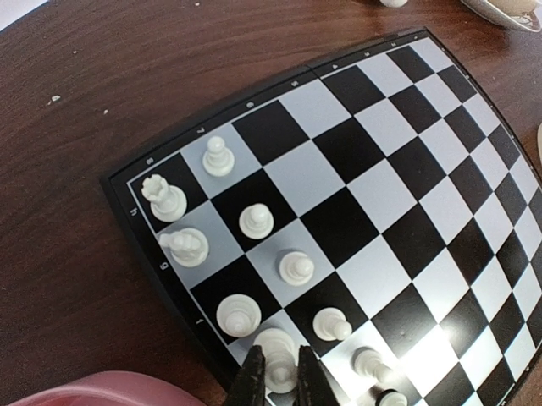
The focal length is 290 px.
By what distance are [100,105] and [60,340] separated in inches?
6.09

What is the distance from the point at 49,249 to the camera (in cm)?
13.5

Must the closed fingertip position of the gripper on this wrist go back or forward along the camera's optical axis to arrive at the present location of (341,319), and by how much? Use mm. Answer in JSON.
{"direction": "forward", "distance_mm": 33}

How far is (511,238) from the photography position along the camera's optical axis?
155mm

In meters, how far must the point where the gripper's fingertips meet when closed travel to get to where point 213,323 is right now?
0.043

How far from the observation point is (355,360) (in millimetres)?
125

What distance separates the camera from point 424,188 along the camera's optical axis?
15.4 centimetres

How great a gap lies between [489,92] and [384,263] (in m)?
0.222

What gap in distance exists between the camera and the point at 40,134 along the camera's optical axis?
0.151m

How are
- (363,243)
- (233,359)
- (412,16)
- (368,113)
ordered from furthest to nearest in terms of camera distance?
(412,16) → (368,113) → (363,243) → (233,359)

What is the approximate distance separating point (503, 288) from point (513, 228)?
0.045 m

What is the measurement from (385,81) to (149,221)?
0.556ft

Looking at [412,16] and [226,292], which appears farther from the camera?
[412,16]

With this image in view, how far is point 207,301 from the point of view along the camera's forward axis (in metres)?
0.125

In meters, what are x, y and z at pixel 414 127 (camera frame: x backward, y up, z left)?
(-0.164, 0.054, -0.087)

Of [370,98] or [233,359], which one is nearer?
[233,359]

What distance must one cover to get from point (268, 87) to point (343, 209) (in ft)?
0.271

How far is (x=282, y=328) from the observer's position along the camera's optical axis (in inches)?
4.97

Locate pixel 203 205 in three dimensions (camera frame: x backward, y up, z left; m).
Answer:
(-0.136, 0.003, 0.037)

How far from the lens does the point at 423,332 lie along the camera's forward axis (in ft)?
0.436

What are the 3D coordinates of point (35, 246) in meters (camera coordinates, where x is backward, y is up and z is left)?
(-0.134, -0.022, 0.153)

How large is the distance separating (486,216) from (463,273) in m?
0.045

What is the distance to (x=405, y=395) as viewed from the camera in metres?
0.123

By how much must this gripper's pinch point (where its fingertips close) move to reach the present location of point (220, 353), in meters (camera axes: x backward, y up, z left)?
(-0.027, -0.013, 0.028)

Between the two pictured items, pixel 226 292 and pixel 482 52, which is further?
pixel 482 52

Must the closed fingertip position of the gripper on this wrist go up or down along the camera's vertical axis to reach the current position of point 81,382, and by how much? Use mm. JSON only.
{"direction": "down", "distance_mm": 28}

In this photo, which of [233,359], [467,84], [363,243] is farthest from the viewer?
[467,84]
